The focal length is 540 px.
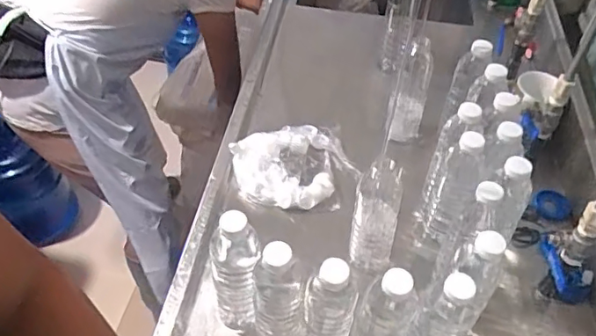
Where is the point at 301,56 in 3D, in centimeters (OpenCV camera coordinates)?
(0.7, -24.9, 120.1)

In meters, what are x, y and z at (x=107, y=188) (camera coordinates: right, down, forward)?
(-0.438, 0.048, 1.236)

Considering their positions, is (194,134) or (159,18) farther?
(194,134)

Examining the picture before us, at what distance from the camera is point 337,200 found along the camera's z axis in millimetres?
870

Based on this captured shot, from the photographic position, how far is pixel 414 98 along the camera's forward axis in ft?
3.077

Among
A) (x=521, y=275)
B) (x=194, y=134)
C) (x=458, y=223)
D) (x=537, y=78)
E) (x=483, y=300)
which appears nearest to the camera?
(x=483, y=300)

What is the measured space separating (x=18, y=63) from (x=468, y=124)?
0.872 m

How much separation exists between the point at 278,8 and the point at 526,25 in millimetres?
561

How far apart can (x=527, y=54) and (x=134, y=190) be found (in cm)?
90.7

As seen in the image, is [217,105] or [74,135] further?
[217,105]

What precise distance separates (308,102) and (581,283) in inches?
24.84

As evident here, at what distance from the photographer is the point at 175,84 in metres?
1.886

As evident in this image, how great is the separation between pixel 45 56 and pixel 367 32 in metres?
0.660

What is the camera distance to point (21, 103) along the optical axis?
1.096 metres

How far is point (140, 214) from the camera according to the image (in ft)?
4.220

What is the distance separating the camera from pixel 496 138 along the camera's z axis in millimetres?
717

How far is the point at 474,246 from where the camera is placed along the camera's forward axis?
60.1 cm

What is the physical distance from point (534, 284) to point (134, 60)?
34.50 inches

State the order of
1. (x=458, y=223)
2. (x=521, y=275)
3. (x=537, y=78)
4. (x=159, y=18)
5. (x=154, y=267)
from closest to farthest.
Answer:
(x=458, y=223)
(x=521, y=275)
(x=537, y=78)
(x=159, y=18)
(x=154, y=267)

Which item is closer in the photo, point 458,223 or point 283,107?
point 458,223

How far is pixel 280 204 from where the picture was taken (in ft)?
2.829

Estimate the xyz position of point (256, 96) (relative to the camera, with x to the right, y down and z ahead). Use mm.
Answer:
(-80, -137, 1025)

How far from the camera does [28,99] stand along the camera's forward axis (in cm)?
109.2
